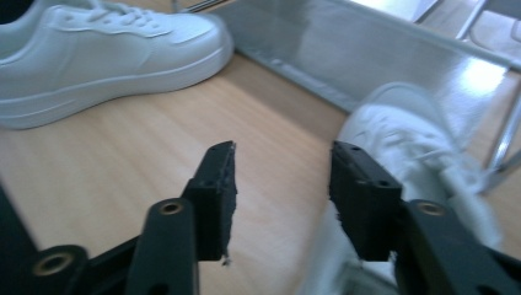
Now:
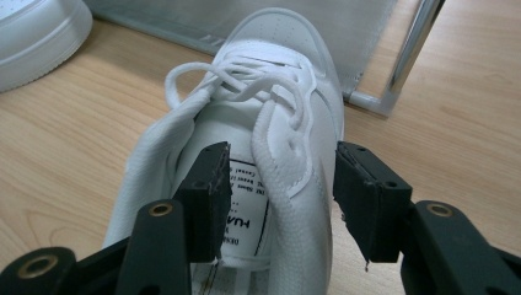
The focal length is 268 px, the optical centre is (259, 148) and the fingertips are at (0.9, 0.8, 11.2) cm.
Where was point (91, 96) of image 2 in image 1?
[226, 113]
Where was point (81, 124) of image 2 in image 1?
[218, 135]
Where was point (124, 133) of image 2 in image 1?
[254, 152]
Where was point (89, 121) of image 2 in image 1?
[224, 133]
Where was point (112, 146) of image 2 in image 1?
[243, 162]
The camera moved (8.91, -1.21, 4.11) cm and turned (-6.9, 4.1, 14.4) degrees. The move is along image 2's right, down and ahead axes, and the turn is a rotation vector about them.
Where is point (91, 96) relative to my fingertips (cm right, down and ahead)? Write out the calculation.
Match in image 1: (226, 113)
Lens distortion: small
Corrected for the turn = (226, 113) rotated by (6.9, -4.1, -14.4) degrees = (193, 91)
Disparity in x = 193 - 91 = 102 px
Pixels from centre = 193 - 259 = -66 px
Depth = (focal length * move right - pixels from centre * move ahead) / disparity = (268 * 8.91 - (-66) * 4.11) / 102 = (2387.88 - (-271.26)) / 102 = 2659.14 / 102 = 26.1 cm
Right of the camera = (x - centre x) * depth / focal length = (91 - 259) * 26.1 / 268 = -16.4 cm
Down from the camera = (y - centre y) * depth / focal length = (96 - 148) * 26.1 / 268 = -5.1 cm
From the fingertips = (right, down, depth) - fingertips = (-16.4, -5.1, 26.1) - (0.9, 0.8, 11.2) = (-17.3, -5.9, 14.9) cm
Is that point where the fingertips would close? no
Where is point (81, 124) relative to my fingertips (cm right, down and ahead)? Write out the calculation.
Match in image 1: (218, 135)
Lens distortion: small
Corrected for the turn = (218, 135) rotated by (6.9, -4.1, -14.4) degrees = (192, 116)
Disparity in x = 192 - 81 = 111 px
Pixels from centre = 192 - 259 = -67 px
Depth = (focal length * move right - pixels from centre * move ahead) / disparity = (268 * 8.91 - (-67) * 4.11) / 111 = (2387.88 - (-275.37)) / 111 = 2663.25 / 111 = 24.0 cm
Right of the camera ≈ -16.1 cm
Down from the camera ≈ -2.1 cm
From the fingertips = (right, down, depth) - fingertips = (-16.1, -2.1, 24.0) - (0.9, 0.8, 11.2) = (-17.0, -2.9, 12.8) cm
Is that point where the fingertips would close? no
